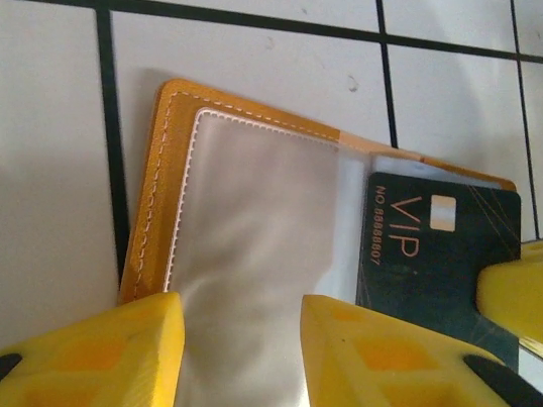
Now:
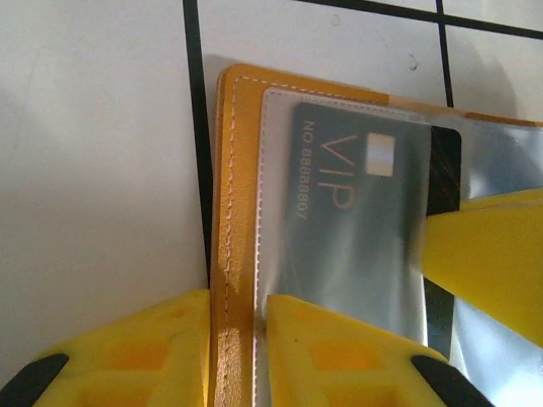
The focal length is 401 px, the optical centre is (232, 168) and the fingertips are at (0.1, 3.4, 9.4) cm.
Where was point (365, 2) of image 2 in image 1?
[301, 23]
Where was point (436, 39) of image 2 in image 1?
[378, 60]
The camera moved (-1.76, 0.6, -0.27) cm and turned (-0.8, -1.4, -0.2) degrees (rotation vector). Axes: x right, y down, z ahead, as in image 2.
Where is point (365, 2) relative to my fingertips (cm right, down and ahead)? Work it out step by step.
In image 1: (301, 23)
Lens distortion: small
Corrected for the turn = (301, 23) rotated by (0.8, 1.4, 0.2) degrees = (312, 16)
Shift in x = 312 - 365 = -53 px
Pixels from centre = 312 - 232 = 80 px
Depth = (focal length * move right - pixels from centre * move ahead) / shift = (401 * (-1.76) - 80 * (-0.27)) / (-53) = (-705.76 - (-21.6)) / (-53) = -684.16 / (-53) = 12.9 cm
Right of the camera = (x - centre x) * depth / focal length = (365 - 232) * 12.9 / 401 = 4.3 cm
Down from the camera = (y - centre y) * depth / focal length = (2 - 168) * 12.9 / 401 = -5.3 cm
Offset = (right, down, depth) - fingertips = (4.3, -5.3, 12.9) - (0.1, 3.4, 9.4) = (4.2, -8.7, 3.5) cm
Between the fingers? no
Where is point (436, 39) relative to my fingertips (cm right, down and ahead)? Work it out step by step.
In image 1: (378, 60)
Lens distortion: small
Corrected for the turn = (378, 60) rotated by (0.8, 1.4, 0.2) degrees = (390, 53)
Shift in x = 390 - 436 = -46 px
Pixels from centre = 390 - 232 = 158 px
Depth = (focal length * move right - pixels from centre * move ahead) / shift = (401 * (-1.76) - 158 * (-0.27)) / (-46) = (-705.76 - (-42.66)) / (-46) = -663.1 / (-46) = 14.4 cm
Right of the camera = (x - centre x) * depth / focal length = (436 - 232) * 14.4 / 401 = 7.3 cm
Down from the camera = (y - centre y) * depth / focal length = (39 - 168) * 14.4 / 401 = -4.6 cm
Offset = (right, down, depth) - fingertips = (7.3, -4.6, 14.4) - (0.1, 3.4, 9.4) = (7.2, -8.0, 5.0) cm
Between the fingers? no
